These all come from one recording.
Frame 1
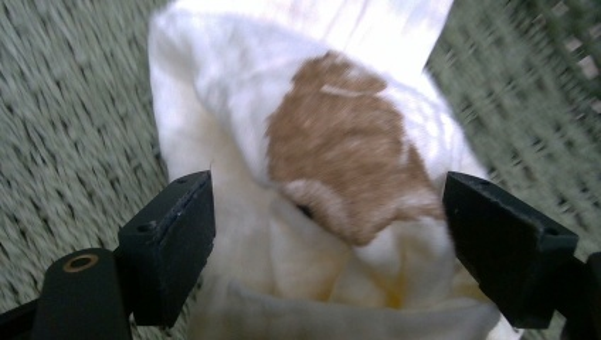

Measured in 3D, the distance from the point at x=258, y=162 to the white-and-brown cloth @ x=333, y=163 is 24mm.
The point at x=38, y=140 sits 124mm from the camera.
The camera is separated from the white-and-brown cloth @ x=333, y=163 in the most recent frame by 97mm.
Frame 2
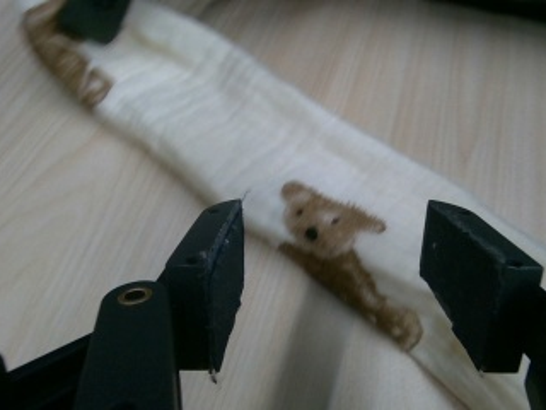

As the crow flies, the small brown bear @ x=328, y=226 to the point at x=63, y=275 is 109mm.
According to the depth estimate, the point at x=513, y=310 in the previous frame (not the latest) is 70mm from the camera.
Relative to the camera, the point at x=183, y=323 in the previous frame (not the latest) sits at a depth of 105mm.
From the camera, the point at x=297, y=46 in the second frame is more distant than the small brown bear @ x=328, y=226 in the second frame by 67mm.
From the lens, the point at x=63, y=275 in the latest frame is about 154mm away.
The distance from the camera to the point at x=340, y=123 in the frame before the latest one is 98mm.
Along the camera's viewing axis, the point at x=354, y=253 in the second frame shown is 152mm out.
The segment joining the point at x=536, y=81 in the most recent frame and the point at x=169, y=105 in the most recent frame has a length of 216mm.
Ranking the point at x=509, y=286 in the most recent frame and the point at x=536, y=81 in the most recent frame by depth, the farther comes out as the point at x=536, y=81 in the most recent frame.
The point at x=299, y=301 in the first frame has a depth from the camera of 99mm.
